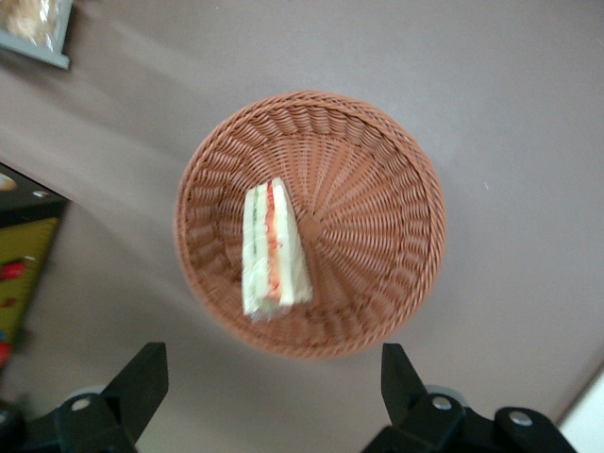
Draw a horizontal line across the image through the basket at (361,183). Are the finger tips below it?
yes

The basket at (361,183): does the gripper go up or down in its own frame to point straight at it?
up

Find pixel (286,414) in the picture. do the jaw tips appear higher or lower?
higher

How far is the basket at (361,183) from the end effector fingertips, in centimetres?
approx. 28.9 centimetres

